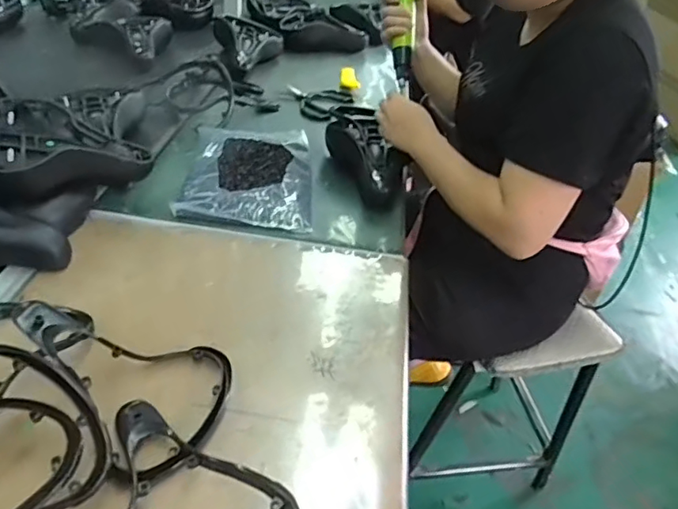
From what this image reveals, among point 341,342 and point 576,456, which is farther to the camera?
point 576,456

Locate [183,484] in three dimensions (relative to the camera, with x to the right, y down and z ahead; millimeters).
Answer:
(-149, 219, 526)

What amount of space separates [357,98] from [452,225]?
21.52 inches

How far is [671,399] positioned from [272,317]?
1.470 meters

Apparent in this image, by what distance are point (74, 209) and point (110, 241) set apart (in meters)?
0.083

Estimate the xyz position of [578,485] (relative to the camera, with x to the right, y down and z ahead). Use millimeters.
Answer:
(578, 558, 1381)

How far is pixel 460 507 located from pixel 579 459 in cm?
34.9

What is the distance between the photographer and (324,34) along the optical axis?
142.8 cm

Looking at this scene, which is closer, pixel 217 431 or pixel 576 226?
pixel 217 431

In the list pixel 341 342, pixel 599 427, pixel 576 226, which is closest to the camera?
pixel 341 342

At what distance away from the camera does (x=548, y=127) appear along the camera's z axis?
758 mm

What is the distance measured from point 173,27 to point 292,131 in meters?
0.544

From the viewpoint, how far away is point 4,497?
509 mm

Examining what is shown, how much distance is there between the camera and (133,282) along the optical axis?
2.419 ft

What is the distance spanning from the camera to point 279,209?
876 millimetres

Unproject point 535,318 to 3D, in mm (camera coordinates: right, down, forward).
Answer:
(342, 111, 980)

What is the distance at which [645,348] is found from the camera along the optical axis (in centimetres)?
182.1

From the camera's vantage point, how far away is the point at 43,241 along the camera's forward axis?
71.7cm

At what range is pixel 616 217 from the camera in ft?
3.183

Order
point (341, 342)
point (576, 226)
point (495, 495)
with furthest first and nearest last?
point (495, 495) > point (576, 226) > point (341, 342)

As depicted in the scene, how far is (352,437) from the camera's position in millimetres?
593

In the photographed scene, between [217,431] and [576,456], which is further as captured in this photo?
[576,456]

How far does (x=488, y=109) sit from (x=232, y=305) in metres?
0.464
